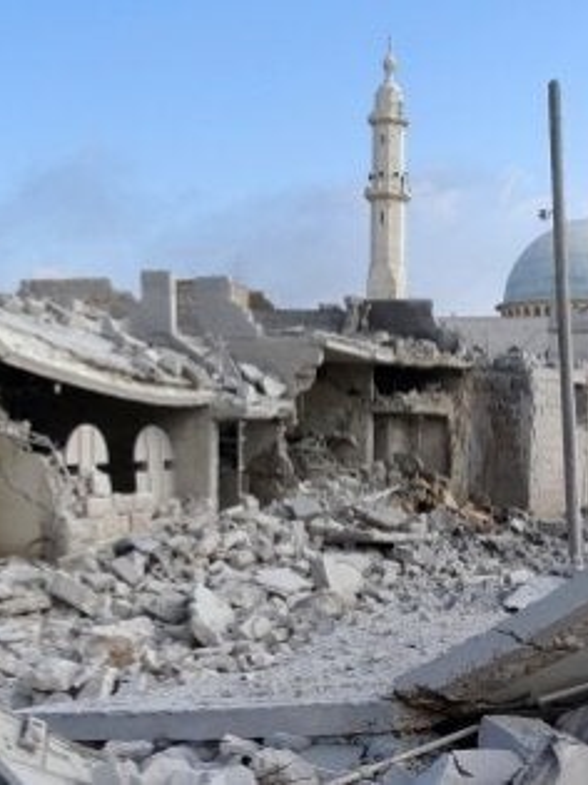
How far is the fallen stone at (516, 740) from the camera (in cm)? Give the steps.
Edge pixels: (480, 724), (548, 744)
Physical span ≈ 21.9 cm
Span in the image = √((548 - 480)² + (744 - 724)²) = 71 px
Focal length ≈ 1210 px
Depth = focal length · physical span / span in the image = 1210 · 21.9 / 71 = 373.2 cm
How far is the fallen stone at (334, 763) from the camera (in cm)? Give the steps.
Edge pixels: (311, 765), (362, 749)
Physical span ≈ 17.9 cm
Span in the image = √((362 - 311)² + (765 - 749)²) = 53 px
Depth = focal length · physical span / span in the image = 1210 · 17.9 / 53 = 408.7 cm
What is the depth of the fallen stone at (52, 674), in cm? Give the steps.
Edge pixels: (26, 669), (77, 680)
Physical span ≈ 26.6 cm
Span in the image = √((77 - 26)² + (680 - 669)²) = 52 px
Depth = focal length · physical span / span in the image = 1210 · 26.6 / 52 = 619.0 cm
